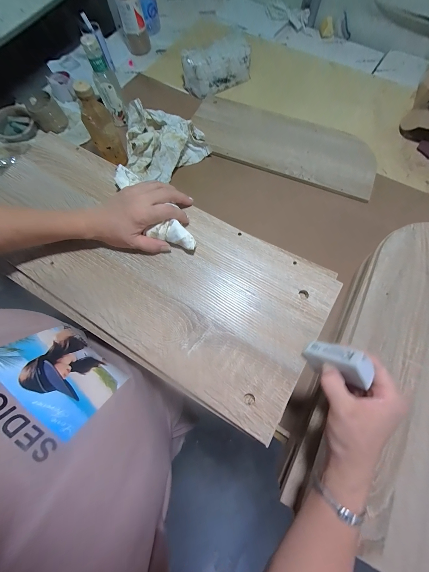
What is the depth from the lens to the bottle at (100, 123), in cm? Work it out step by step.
Edge pixels: (78, 81), (119, 164)
Physical size across the view ≈ 23.7 cm
Size in pixels = √((119 − 78)² + (164 − 81)²) = 93 px
Focal length ≈ 220 px
Depth = focal length × physical size ÷ size in pixels = 220 × 23.7 ÷ 93 = 56.1 cm
